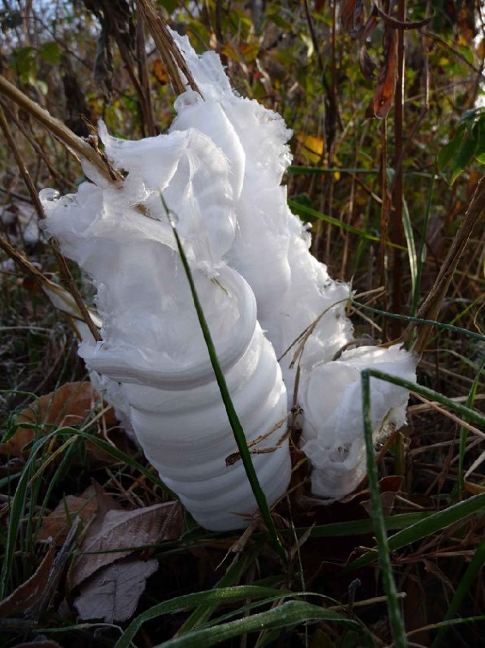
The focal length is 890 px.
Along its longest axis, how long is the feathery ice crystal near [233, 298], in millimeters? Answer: 139
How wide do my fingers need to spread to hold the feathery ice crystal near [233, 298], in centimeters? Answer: 7.7
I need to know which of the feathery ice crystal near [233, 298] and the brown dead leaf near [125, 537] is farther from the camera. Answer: brown dead leaf
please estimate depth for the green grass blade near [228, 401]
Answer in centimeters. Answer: 23.7
